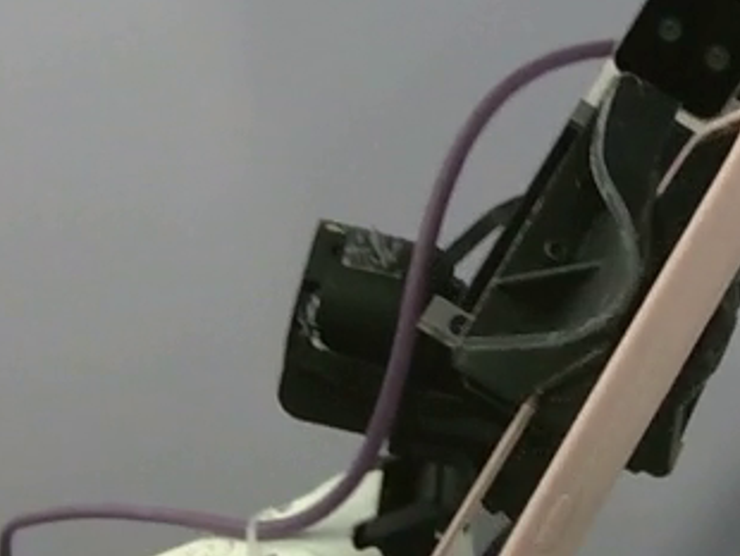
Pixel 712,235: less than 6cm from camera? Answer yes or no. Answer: no
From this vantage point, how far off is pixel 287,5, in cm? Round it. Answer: around 63cm
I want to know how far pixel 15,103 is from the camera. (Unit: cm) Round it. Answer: around 62cm
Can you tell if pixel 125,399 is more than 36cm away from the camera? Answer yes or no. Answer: yes
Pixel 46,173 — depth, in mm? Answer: around 632mm
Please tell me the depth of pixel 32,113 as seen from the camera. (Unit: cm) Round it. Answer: around 62cm
